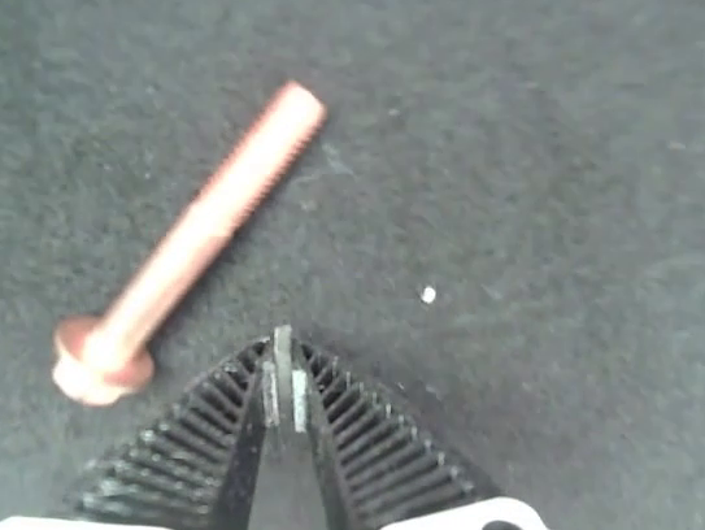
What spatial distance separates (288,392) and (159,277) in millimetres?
40

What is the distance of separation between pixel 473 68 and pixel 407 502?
89 millimetres

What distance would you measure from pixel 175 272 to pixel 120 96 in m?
0.041

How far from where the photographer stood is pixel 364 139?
133mm

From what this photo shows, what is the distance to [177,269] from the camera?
0.134 metres

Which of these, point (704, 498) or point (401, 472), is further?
point (704, 498)

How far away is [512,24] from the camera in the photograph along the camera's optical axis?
12.5 centimetres

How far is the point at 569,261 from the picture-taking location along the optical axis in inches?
5.44

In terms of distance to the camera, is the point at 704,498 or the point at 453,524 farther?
the point at 704,498

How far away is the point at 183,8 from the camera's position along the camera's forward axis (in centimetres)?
12.7

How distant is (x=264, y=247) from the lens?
0.464ft

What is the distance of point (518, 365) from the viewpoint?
14.6 cm

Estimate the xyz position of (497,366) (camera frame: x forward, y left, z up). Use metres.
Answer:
(0.147, -0.036, -0.025)

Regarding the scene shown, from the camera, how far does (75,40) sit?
5.07 inches

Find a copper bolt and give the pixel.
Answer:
(186, 251)

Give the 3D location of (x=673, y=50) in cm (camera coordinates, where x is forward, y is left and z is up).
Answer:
(12.4, -6.6, 4.4)

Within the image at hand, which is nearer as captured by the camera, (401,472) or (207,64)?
(401,472)

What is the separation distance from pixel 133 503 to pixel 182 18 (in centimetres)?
9.8
